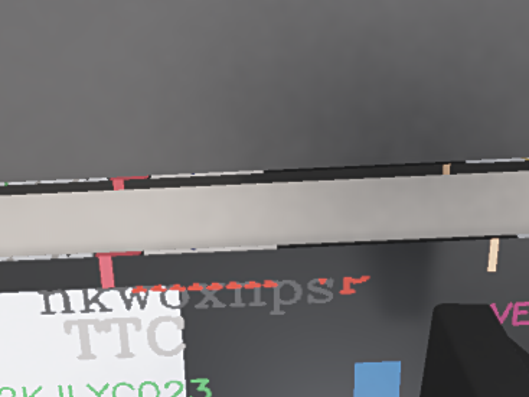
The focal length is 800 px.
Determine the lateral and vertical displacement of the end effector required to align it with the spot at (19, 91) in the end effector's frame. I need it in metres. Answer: left: 0.019 / up: 0.025
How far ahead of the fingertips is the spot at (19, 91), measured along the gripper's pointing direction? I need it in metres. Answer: 0.035
